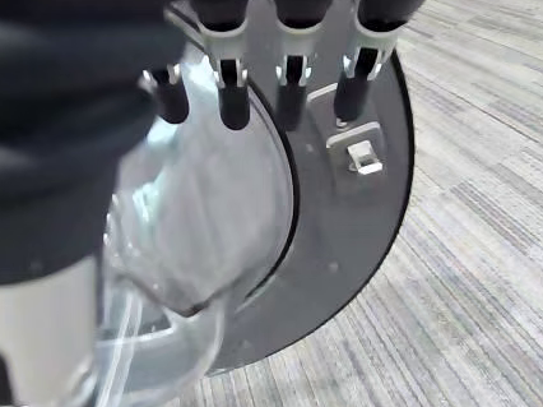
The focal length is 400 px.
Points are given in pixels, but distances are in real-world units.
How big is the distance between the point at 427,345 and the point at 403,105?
0.36m

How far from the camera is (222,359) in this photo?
0.34 m

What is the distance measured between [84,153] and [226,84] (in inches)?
4.21

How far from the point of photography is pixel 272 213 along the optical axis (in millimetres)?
274

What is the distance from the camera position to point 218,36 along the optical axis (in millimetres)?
145

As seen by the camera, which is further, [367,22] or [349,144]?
[349,144]

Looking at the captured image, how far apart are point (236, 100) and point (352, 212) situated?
0.14 meters

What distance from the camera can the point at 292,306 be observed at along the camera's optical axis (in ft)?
1.06

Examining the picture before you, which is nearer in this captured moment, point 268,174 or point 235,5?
point 235,5

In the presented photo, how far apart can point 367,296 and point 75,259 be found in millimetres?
529

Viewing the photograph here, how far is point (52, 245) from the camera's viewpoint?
8.3cm

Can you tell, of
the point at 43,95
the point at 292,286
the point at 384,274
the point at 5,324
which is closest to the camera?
the point at 43,95

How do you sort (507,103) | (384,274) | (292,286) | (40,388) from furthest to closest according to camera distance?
(507,103) > (384,274) > (292,286) > (40,388)

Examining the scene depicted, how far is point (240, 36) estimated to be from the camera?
0.484ft

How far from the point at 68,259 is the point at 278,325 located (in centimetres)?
26.5

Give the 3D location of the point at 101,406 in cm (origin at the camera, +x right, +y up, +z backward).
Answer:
(-10.7, -12.8, -25.6)

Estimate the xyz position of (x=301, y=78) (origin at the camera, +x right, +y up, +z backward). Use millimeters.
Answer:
(13, 53, -171)

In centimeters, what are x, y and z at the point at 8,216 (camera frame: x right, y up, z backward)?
(-4.7, -0.2, -7.4)

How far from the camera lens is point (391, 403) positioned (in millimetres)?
457

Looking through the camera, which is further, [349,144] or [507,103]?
[507,103]

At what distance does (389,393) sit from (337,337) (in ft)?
0.33

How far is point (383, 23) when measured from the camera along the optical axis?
11.5 centimetres

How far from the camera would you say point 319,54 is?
0.749ft
